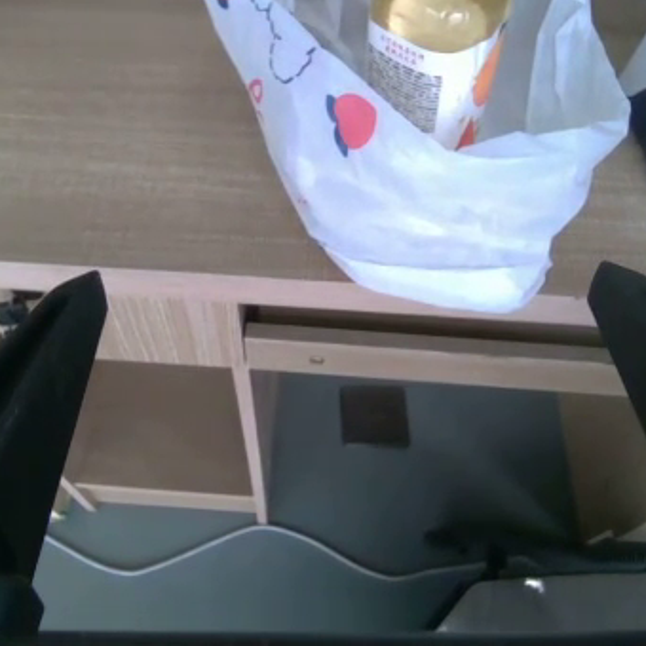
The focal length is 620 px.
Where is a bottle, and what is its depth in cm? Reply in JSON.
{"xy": [441, 0], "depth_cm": 27.9}
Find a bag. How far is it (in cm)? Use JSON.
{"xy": [436, 221], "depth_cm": 30.6}
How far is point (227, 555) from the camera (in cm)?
95.4
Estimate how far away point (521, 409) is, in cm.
108.3
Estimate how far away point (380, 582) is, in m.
0.933
